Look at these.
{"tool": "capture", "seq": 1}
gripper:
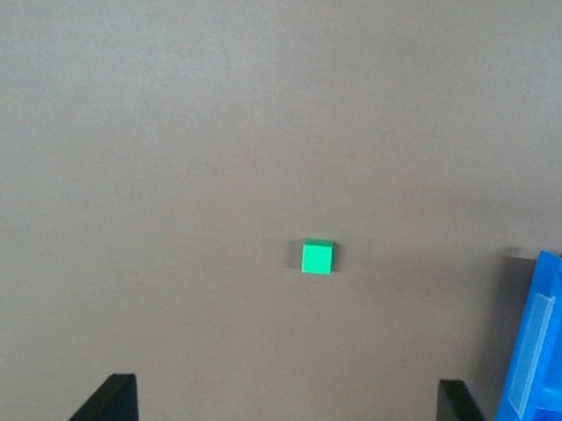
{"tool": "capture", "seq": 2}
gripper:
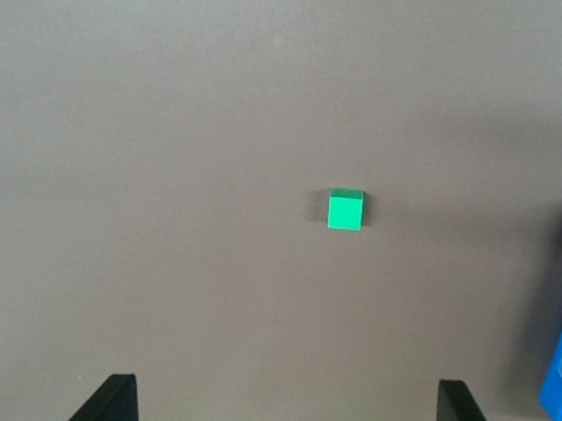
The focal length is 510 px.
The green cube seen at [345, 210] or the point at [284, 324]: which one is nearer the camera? The green cube seen at [345, 210].
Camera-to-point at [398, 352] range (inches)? 24.0 inches.
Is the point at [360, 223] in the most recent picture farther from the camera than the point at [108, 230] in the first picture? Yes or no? No.
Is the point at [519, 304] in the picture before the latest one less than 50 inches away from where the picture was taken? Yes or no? Yes.
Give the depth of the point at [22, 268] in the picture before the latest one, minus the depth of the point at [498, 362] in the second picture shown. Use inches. 4.0 inches.
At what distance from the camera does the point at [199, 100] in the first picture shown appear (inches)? 24.6 inches.
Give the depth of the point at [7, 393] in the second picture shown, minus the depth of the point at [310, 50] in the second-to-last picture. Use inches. 5.0 inches.
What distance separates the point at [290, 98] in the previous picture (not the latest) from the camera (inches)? 24.1 inches.
